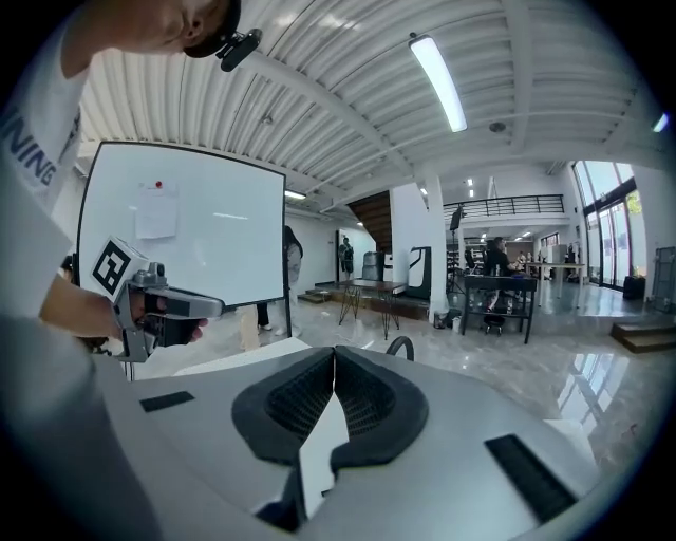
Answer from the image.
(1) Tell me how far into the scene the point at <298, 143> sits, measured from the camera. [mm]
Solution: That's 2082 mm.
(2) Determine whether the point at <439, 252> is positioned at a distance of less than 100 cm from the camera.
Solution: No.
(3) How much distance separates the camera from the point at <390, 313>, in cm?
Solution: 298.8 cm from the camera.
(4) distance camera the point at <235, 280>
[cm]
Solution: Maybe 83.9 cm.
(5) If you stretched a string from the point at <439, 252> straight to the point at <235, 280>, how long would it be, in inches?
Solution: 113.4 in or so.
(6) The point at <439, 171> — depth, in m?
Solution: Depth: 2.283 m.
